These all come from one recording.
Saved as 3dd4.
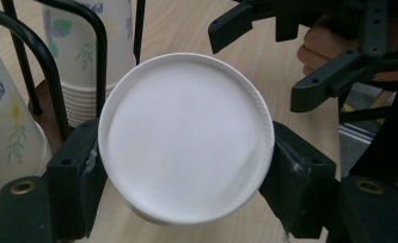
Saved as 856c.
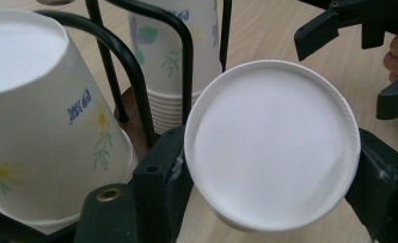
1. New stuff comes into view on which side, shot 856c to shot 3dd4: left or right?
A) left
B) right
B
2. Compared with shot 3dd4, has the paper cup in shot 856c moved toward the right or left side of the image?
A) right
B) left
A
